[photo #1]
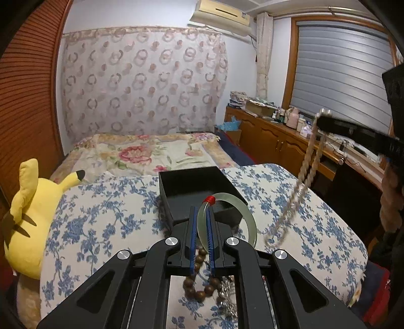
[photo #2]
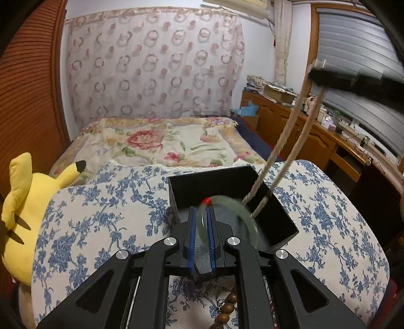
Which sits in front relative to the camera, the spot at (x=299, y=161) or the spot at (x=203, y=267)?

the spot at (x=203, y=267)

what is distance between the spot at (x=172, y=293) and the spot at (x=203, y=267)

around 63 mm

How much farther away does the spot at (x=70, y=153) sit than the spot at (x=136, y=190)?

around 436 mm

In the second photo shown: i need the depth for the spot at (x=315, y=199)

around 271 mm

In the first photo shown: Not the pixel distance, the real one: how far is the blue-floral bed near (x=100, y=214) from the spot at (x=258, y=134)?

around 1778 mm

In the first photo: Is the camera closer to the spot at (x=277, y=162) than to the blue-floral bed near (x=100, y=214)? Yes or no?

no

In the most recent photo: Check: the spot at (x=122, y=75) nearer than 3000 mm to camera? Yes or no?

yes

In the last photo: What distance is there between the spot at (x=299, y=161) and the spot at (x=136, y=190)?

around 424 mm

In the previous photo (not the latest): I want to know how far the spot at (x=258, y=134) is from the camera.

around 1708 mm

